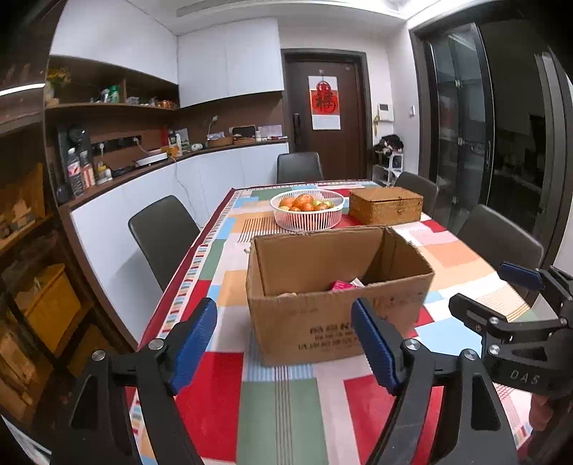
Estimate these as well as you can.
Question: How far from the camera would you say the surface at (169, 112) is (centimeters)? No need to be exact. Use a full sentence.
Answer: The camera is separated from the surface at (169, 112) by 176 cm.

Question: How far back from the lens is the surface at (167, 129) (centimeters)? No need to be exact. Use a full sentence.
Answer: From where the picture was taken, the surface at (167, 129) is about 196 cm away.

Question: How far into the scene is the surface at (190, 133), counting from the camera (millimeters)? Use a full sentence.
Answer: The distance from the camera to the surface at (190, 133) is 2057 mm.

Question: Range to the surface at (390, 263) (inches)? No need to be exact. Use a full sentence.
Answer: The surface at (390, 263) sits 14 in from the camera.

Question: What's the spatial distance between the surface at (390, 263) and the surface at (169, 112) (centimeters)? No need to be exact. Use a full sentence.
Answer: The 3D distance between the surface at (390, 263) and the surface at (169, 112) comes to 241 cm.

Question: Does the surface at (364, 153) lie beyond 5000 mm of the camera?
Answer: no

